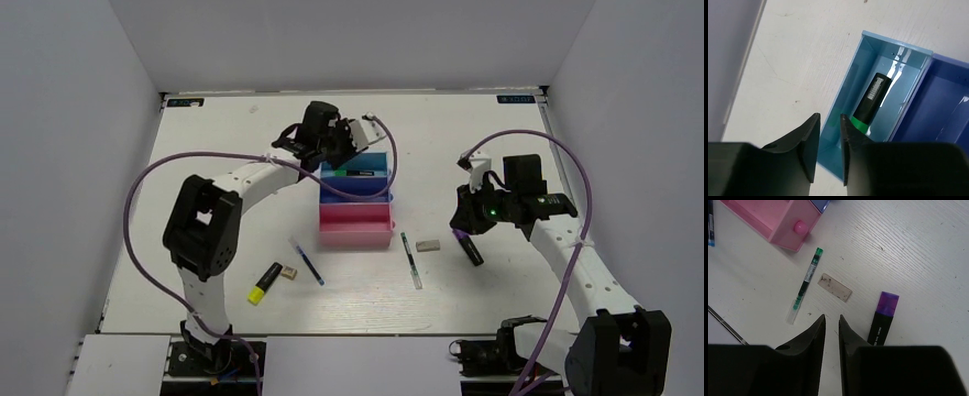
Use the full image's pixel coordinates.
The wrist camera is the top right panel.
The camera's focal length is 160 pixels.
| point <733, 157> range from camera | 3.3 centimeters |
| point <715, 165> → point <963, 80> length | 22.1 centimeters |
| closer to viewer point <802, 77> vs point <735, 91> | point <802, 77> |
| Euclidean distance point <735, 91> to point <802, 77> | 20.4 centimeters |
